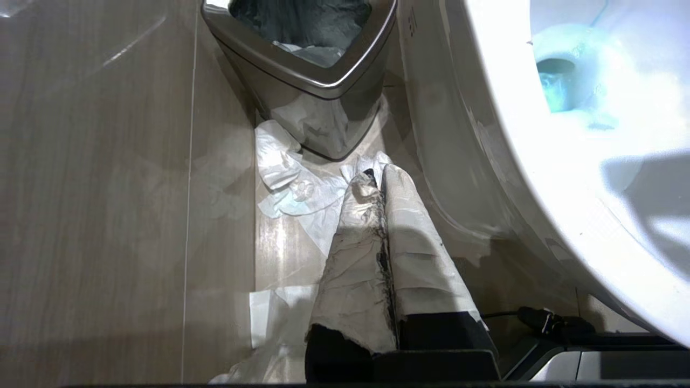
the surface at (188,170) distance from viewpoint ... 0.416 meters
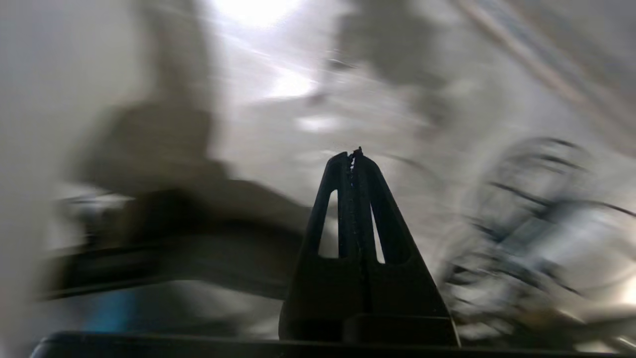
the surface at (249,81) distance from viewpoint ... 0.489 meters
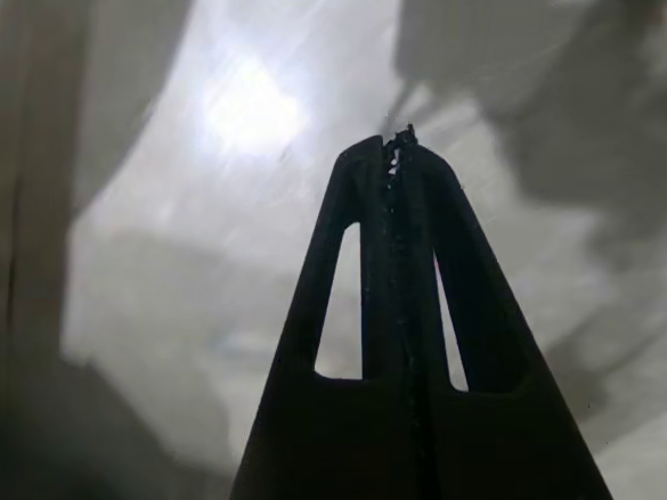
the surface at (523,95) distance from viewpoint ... 0.412 meters
